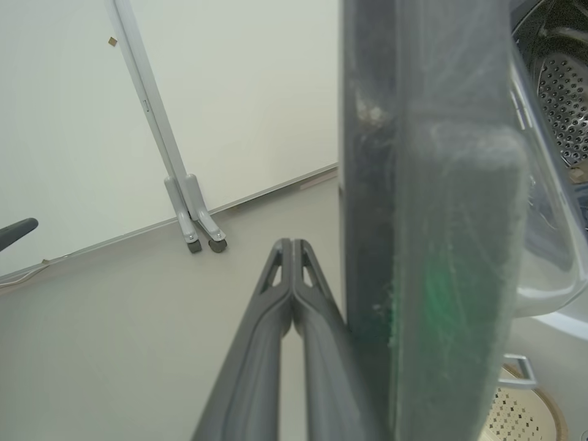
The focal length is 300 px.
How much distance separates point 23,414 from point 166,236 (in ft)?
2.073

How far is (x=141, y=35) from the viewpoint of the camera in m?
0.781

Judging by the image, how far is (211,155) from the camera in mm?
983

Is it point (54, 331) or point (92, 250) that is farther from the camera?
point (92, 250)

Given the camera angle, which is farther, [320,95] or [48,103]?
[320,95]

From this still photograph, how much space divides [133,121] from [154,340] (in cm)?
62.0

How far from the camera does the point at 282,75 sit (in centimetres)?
96.0

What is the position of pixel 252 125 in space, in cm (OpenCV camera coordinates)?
(-14.1, -31.5, 99.1)

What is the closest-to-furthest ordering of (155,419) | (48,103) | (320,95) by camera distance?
1. (155,419)
2. (48,103)
3. (320,95)

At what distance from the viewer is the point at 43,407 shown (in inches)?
22.78

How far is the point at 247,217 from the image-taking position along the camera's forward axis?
3.690 feet

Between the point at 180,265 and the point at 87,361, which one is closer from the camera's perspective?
the point at 87,361

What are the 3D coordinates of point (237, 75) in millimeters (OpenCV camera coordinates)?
(-175, -446, 912)

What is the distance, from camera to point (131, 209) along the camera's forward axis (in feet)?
3.184

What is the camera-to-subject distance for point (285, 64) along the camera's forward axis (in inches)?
37.45

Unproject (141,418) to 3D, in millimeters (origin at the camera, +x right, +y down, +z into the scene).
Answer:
(-293, 382, 559)

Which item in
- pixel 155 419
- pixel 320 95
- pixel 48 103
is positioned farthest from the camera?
pixel 320 95

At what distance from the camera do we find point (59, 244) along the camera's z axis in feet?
3.037

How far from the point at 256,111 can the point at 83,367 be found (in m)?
0.847

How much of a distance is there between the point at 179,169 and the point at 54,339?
587 mm

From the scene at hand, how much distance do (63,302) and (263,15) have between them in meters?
1.047

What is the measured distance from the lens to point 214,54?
2.844 feet

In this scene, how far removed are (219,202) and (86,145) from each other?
1.428 ft
